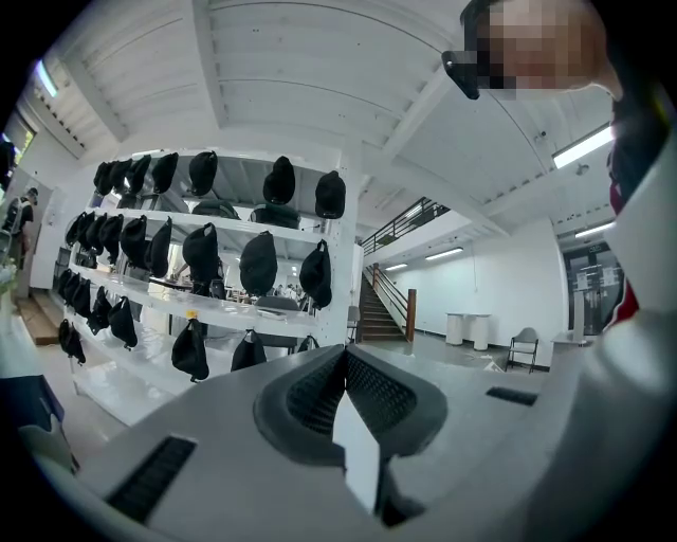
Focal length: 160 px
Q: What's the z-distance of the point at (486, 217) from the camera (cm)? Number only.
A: 207.0
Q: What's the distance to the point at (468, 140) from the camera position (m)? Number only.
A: 1.155
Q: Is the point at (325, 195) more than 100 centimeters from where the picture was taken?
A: no
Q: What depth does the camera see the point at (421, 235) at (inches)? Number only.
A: 142.9
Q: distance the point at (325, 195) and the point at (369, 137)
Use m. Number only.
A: 1.381
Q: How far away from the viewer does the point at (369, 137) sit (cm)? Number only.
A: 144.4
